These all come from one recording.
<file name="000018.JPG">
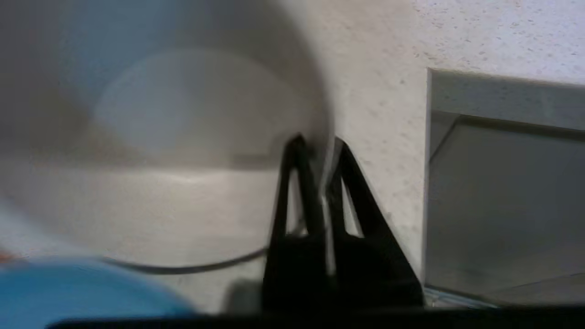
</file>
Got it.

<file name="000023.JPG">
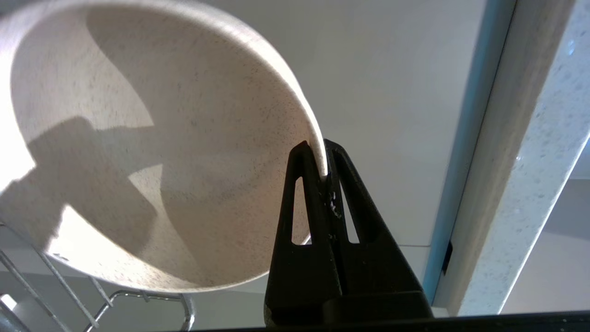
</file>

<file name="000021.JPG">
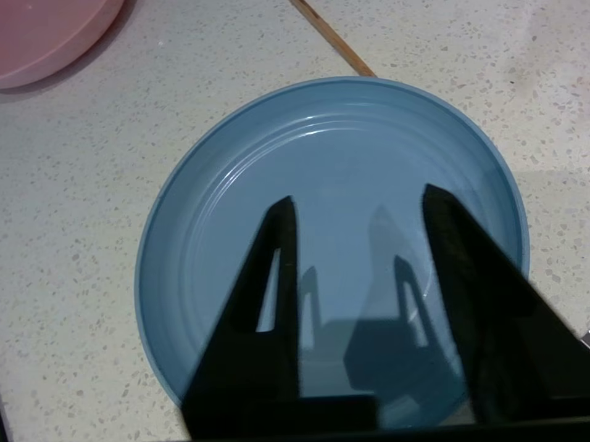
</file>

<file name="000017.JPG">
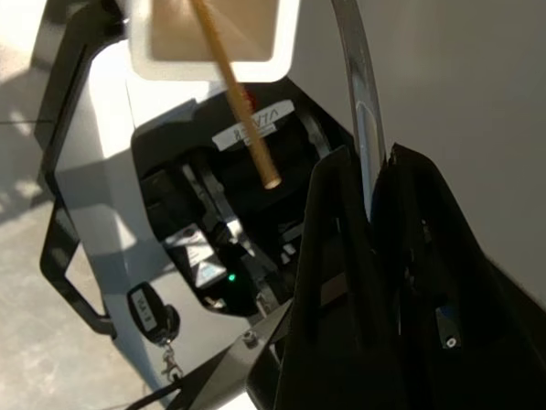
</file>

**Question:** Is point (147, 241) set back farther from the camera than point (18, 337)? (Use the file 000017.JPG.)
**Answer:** no

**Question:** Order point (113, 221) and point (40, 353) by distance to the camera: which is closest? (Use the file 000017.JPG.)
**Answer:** point (113, 221)

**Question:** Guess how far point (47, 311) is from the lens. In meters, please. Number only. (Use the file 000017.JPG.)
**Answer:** 1.051

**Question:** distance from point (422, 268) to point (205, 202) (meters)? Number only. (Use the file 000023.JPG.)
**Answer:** 0.251

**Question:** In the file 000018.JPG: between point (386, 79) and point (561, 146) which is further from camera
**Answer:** point (561, 146)

